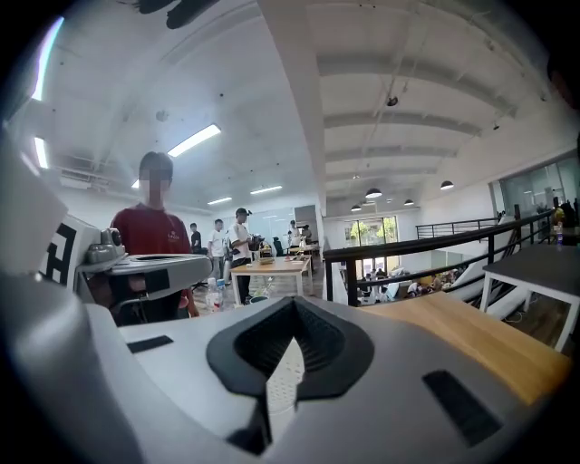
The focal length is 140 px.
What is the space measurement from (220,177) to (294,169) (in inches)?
106.27

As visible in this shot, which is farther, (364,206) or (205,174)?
(364,206)

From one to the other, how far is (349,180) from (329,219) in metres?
2.016

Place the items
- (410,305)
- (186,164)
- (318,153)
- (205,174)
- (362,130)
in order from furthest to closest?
(205,174) → (186,164) → (362,130) → (318,153) → (410,305)

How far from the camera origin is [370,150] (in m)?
3.539

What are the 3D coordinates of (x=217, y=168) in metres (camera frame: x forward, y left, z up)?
(3.904, 2.451, 2.015)

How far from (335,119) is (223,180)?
14.280 ft

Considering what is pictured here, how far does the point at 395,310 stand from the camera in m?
0.474

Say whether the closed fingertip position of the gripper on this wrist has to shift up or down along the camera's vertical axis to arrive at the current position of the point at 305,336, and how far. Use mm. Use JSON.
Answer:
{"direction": "down", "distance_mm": 29}

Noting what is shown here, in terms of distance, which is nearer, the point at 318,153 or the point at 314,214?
the point at 318,153

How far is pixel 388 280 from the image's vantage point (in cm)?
77.5

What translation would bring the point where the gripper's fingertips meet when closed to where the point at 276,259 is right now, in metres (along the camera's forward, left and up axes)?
(2.069, 0.263, -0.422)

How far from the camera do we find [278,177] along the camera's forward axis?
5.129 metres

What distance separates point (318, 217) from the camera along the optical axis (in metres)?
5.319

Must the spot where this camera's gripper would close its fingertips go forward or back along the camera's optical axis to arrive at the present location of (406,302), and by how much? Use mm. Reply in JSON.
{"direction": "forward", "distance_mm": 404}

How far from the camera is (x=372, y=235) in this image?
235.23 inches

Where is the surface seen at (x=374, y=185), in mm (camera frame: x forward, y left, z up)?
(5353, -3548, 1967)

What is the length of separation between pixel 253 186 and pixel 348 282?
18.052 ft

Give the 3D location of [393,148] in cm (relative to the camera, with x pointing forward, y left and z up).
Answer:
(332.8, -310.7, 255.0)

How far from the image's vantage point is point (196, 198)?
5229mm

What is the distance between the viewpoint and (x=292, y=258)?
2.115 metres

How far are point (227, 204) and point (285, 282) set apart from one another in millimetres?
4380

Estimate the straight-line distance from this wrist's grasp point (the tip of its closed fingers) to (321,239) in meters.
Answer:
5.318

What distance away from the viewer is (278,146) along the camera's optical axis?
335.5 centimetres

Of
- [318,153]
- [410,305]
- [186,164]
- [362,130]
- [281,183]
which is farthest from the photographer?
[281,183]

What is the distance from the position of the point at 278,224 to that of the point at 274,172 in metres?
1.974

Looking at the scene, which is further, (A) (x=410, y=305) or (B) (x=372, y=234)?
(B) (x=372, y=234)
